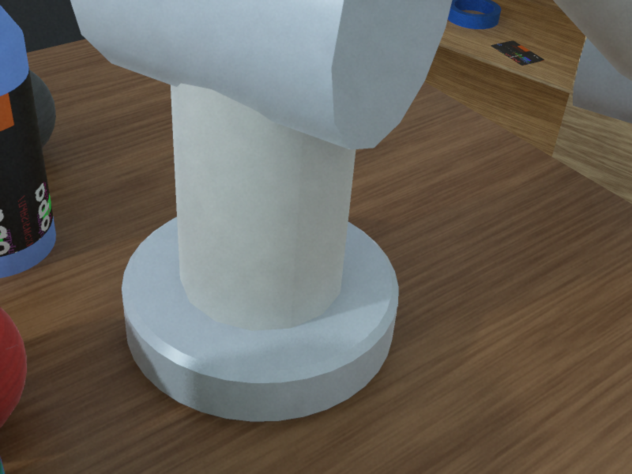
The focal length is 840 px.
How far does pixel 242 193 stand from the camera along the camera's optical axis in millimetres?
357

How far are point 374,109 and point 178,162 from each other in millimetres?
101

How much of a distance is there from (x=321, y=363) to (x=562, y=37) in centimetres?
132.4

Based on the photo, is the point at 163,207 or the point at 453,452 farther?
the point at 163,207

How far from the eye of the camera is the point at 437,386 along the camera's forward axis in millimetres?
431

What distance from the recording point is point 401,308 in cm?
47.6

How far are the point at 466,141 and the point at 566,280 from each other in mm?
159

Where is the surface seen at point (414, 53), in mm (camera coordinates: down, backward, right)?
(-76, -345, 41)

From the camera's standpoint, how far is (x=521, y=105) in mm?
1653

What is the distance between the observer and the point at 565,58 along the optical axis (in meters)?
1.488

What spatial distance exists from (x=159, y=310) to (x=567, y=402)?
0.694 ft

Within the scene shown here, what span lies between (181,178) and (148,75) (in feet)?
0.162

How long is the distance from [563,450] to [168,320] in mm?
201

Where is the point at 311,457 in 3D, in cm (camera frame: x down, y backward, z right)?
(10.3, -39.1, -0.2)

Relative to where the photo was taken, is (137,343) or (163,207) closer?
(137,343)

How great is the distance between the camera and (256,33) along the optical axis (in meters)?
0.290

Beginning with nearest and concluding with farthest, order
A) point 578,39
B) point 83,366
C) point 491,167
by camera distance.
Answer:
point 83,366
point 491,167
point 578,39

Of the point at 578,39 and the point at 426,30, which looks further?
the point at 578,39

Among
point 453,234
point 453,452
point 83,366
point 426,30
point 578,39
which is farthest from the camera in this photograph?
point 578,39

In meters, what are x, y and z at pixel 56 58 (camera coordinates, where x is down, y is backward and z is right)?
(-0.147, -0.689, -0.214)

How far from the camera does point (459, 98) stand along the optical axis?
65.33 inches

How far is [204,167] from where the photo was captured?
1.174 feet

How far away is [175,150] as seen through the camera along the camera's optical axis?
0.379m
